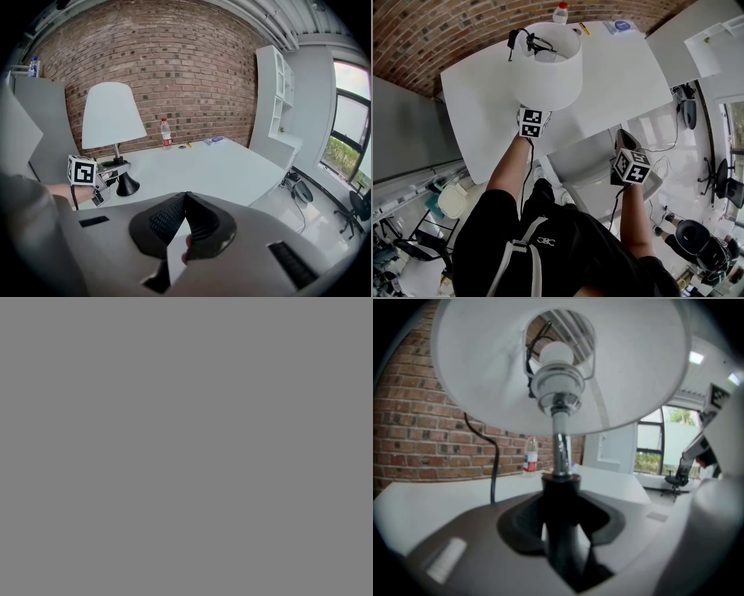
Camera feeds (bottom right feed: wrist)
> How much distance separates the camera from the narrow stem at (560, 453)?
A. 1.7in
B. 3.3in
B. 3.3in
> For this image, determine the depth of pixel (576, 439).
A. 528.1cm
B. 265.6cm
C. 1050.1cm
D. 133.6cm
D. 133.6cm
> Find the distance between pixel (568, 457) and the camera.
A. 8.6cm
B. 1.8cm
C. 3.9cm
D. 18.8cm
A. 8.6cm
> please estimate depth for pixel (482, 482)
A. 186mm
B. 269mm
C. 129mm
B. 269mm
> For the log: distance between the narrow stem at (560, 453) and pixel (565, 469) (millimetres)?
17mm.
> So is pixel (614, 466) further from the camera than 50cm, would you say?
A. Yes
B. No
A. Yes
